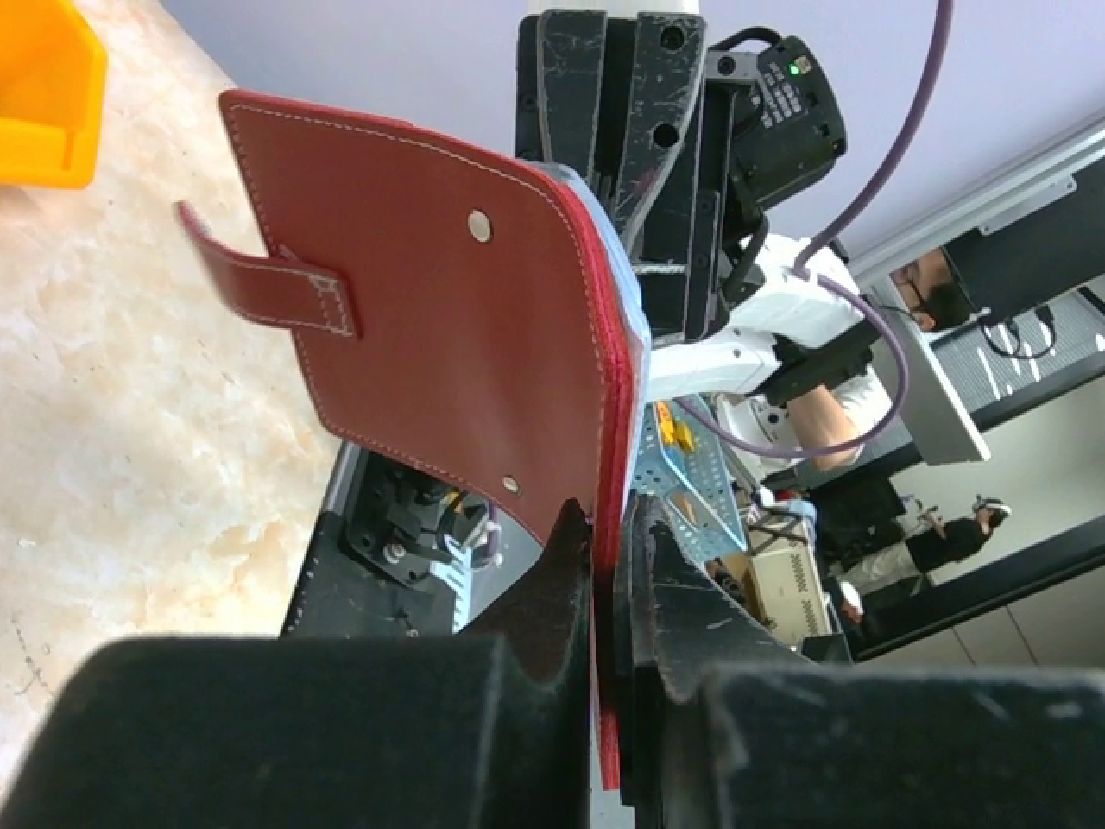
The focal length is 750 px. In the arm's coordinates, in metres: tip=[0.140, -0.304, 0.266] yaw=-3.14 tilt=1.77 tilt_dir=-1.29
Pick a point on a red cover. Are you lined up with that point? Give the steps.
Red cover: pixel (435, 285)
Going straight down, the gripper lands: left of the picture
Error right in the picture ≈ -0.051 m, after correcting for the viewing angle (in raw pixels, the point is right of the landing spot)
Error up in the picture ≈ 0.036 m
Picture right, in the arm's axes = (cos(yaw), sin(yaw)) = (cos(-3.14), sin(-3.14)) = (-1.000, -0.002)
Picture up, in the arm's axes = (-sin(yaw), cos(yaw)) = (0.002, -1.000)
Move = error right × picture right + error up × picture up = -0.051 × (-1.000, -0.002) + 0.036 × (0.002, -1.000) = (0.051, -0.036) m
New position = tip + move = (0.140, -0.304) + (0.051, -0.036) = (0.191, -0.340) m
Distance to move = √(0.051² + (-0.036)²) = 0.062 m
Lined up (within 0.02 m)? 0.062 ≥ 0.02, so no
